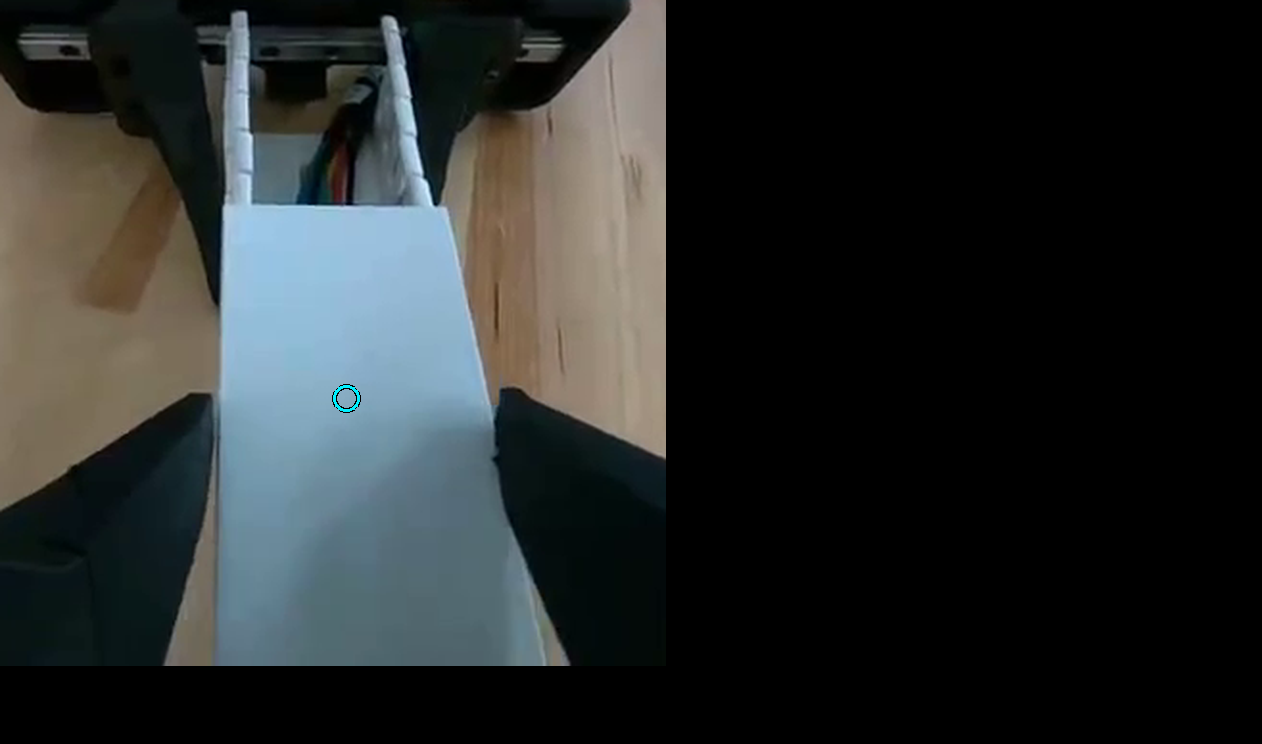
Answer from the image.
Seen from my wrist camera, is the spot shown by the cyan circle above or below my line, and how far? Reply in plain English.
Approximately 0.7 cm up.
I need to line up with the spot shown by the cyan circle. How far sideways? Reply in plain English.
Best guess: 0.5 cm left.
